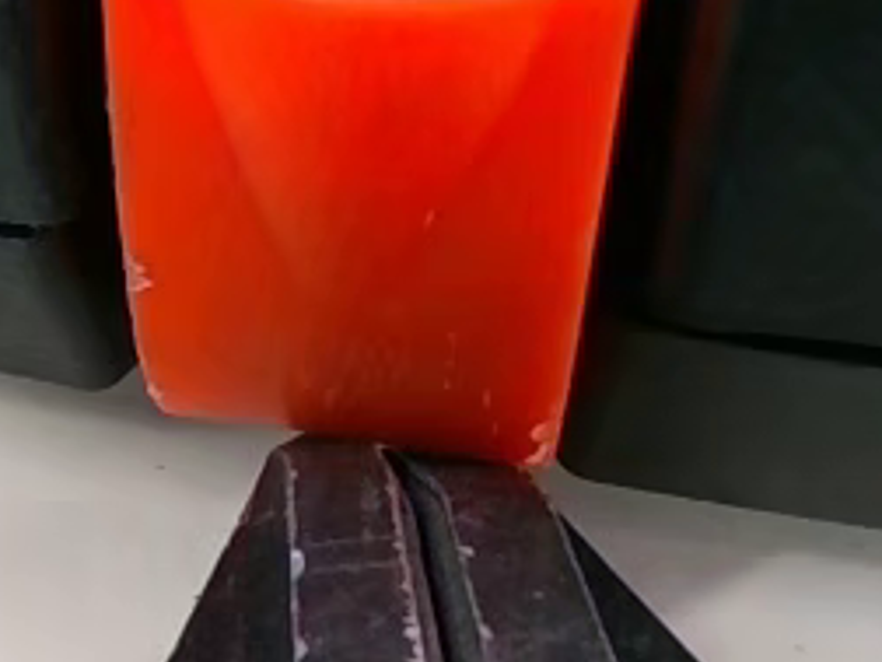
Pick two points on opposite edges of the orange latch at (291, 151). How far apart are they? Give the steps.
Real span ≈ 2.6 cm
Endpoints: (115, 135), (603, 180)
Span in pixels = √((603 - 115)² + (180 - 135)²) = 490 px
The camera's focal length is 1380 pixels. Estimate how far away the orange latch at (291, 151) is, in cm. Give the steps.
Distance = focal length × real span / span in pixels = 1380 × 2.6 / 490 = 7.3 cm
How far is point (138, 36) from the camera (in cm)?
7.1
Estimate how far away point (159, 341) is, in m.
0.087
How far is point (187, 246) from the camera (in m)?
0.080
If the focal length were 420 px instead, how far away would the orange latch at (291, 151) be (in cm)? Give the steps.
Distance = focal length × real span / span in pixels = 420 × 2.6 / 490 = 2.2 cm
